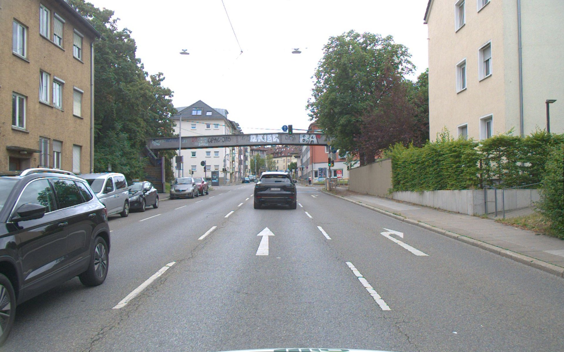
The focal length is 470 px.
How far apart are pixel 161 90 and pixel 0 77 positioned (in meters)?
43.8

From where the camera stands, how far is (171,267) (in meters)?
8.04

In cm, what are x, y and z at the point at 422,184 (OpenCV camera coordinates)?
(627, 50, 2189)

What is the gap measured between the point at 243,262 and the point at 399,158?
1883 centimetres

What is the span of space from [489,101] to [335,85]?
18.2m

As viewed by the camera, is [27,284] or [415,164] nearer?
[27,284]

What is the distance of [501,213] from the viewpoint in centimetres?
1547

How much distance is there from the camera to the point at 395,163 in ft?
87.2

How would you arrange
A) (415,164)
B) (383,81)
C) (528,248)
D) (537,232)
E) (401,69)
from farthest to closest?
1. (401,69)
2. (383,81)
3. (415,164)
4. (537,232)
5. (528,248)

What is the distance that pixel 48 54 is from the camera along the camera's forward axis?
71.0 ft

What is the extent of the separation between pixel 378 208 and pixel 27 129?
15.2 metres

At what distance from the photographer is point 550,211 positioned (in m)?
10.4

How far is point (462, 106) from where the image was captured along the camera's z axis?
2285cm

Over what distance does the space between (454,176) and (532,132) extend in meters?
3.61

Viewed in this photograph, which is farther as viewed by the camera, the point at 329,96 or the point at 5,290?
the point at 329,96

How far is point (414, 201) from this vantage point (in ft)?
74.4

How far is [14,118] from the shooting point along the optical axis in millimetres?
19321

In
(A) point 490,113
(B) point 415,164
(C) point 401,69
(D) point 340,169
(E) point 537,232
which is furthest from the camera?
(D) point 340,169

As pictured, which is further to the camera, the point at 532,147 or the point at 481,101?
the point at 481,101

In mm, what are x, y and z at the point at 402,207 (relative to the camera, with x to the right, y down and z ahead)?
(5070, 1431, 20792)

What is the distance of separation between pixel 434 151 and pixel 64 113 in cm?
1751

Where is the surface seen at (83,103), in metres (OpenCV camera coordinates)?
(-10.91, -3.56, 25.54)

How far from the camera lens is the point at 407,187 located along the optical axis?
24683 millimetres
